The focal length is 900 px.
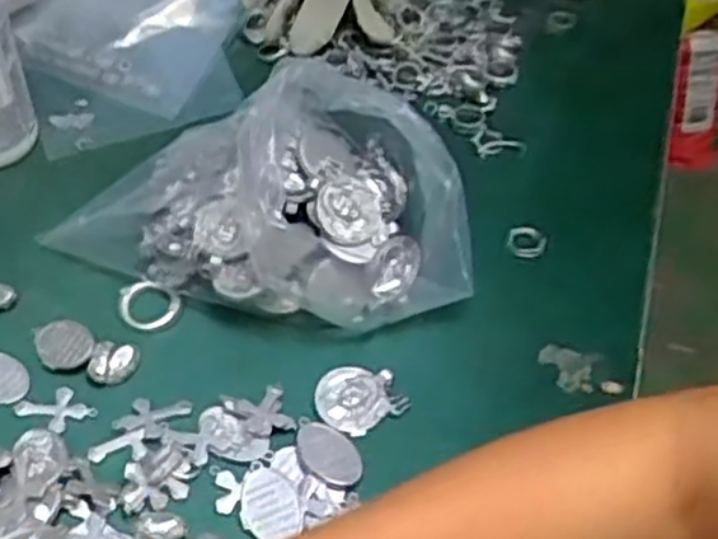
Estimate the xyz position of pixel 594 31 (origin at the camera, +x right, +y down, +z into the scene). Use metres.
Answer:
(0.184, -0.189, 0.761)

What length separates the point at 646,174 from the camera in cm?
65.9

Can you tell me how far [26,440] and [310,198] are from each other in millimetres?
210

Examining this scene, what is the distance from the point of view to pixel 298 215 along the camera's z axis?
54.0 centimetres

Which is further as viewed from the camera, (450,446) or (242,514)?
(450,446)

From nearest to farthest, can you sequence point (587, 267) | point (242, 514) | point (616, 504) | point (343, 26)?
point (616, 504)
point (242, 514)
point (587, 267)
point (343, 26)

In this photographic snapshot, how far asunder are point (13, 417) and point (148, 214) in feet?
0.486

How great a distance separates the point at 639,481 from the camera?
0.373 metres

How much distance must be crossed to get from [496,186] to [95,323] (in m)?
0.287

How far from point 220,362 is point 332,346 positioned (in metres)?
0.067

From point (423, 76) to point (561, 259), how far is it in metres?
0.194

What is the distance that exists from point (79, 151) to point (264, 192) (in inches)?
8.24

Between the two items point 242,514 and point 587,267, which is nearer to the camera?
point 242,514

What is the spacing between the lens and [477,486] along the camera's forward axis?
36.9 cm

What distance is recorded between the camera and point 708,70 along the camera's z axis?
1.698 m

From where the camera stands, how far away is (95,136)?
641 mm

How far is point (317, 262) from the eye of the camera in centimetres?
51.4

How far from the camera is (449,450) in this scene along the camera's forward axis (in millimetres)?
562

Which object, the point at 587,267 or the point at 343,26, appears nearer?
the point at 587,267

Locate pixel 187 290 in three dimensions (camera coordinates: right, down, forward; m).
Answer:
(-0.103, 0.013, 0.531)

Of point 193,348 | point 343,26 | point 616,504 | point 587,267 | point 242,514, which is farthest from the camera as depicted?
point 343,26

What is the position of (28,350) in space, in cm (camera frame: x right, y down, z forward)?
(-19.3, 4.7, 50.6)

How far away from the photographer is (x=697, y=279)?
5.631 feet
